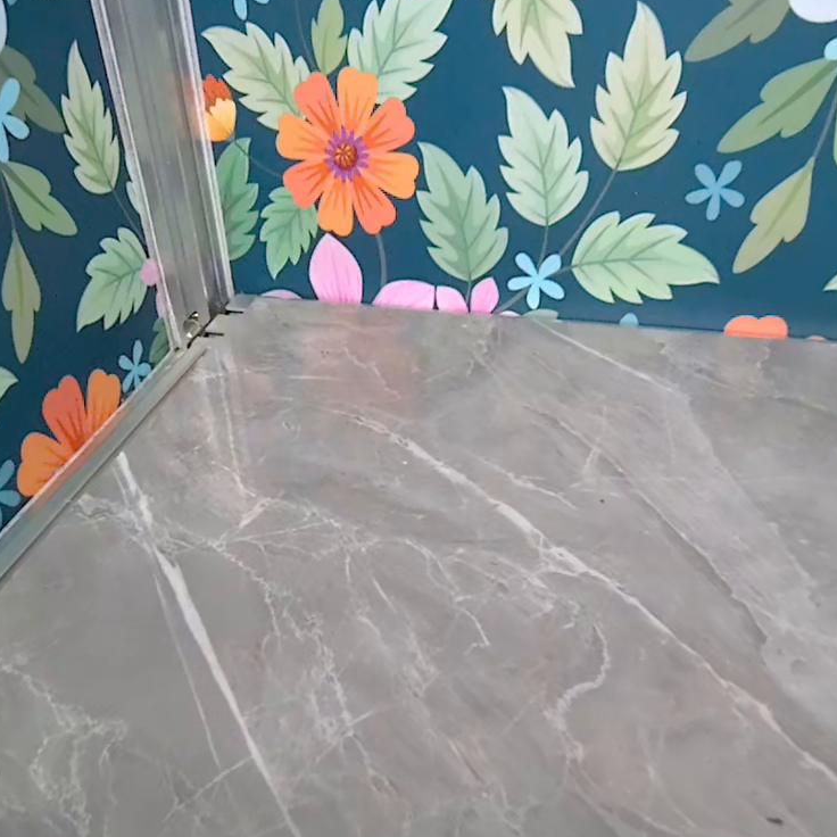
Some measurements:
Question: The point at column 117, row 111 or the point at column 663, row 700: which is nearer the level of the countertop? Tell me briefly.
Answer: It's the point at column 663, row 700.

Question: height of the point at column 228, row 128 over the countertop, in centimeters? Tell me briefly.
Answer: Its height is 8.3 centimetres.

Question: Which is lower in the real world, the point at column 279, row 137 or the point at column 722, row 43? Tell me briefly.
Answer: The point at column 279, row 137 is lower.

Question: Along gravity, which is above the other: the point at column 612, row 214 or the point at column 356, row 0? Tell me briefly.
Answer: The point at column 356, row 0 is higher.

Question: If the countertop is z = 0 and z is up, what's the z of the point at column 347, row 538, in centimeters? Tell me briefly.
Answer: It's 0.0 centimetres up.

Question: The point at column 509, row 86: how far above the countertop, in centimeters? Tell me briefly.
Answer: It's 10.5 centimetres up.

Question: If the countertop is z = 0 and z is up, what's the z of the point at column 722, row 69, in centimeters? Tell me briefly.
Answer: Its height is 11.1 centimetres.

